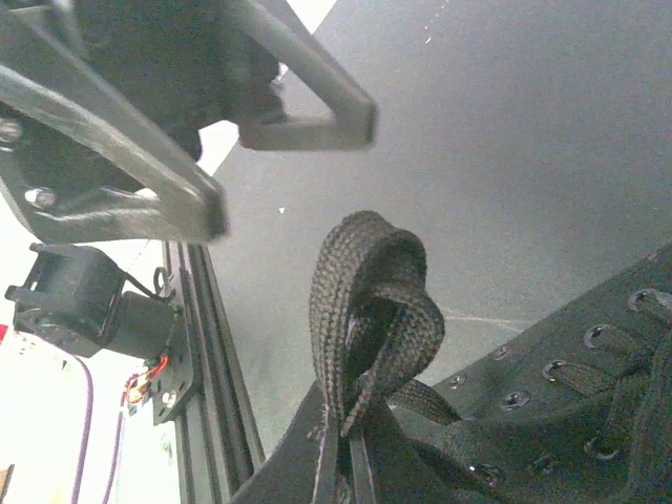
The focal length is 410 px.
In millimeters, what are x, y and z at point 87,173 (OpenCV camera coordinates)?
(-76, -25, 127)

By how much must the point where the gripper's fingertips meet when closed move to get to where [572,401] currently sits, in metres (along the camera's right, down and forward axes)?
(0.067, 0.010, 0.022)

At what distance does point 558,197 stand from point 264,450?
238mm

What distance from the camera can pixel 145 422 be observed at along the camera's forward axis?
16.44 inches

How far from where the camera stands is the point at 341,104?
0.417 ft

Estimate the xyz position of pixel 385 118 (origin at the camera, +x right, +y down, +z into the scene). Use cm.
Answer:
(4.6, -11.4, 34.7)

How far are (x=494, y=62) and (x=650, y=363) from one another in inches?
9.21

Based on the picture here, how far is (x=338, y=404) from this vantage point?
2.81 inches

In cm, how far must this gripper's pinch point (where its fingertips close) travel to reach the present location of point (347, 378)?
2.2

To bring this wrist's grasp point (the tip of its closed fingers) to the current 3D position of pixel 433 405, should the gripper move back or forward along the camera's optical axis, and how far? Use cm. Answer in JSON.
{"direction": "forward", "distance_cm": 3.0}

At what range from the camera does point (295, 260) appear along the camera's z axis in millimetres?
353

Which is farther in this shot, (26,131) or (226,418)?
(226,418)

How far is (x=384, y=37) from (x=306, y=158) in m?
0.145

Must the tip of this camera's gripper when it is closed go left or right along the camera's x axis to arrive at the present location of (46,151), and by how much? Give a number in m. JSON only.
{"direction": "left", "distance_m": 0.085}

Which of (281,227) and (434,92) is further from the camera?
(281,227)

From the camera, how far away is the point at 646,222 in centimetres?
17.0

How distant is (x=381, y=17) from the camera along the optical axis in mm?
439

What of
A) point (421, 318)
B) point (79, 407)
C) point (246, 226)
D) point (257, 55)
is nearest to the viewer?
point (421, 318)

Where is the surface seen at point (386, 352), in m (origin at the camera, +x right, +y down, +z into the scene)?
(0.010, 0.018, 0.074)

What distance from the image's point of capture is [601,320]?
5.11 inches

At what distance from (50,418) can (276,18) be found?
0.788m

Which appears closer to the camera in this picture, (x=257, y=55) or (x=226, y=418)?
(x=257, y=55)

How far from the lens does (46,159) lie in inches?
4.65

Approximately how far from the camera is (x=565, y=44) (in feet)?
0.793

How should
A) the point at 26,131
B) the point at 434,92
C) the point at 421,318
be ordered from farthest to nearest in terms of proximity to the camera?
1. the point at 434,92
2. the point at 26,131
3. the point at 421,318

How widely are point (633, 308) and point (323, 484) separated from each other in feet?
0.377

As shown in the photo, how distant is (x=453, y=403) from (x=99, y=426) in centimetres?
50.1
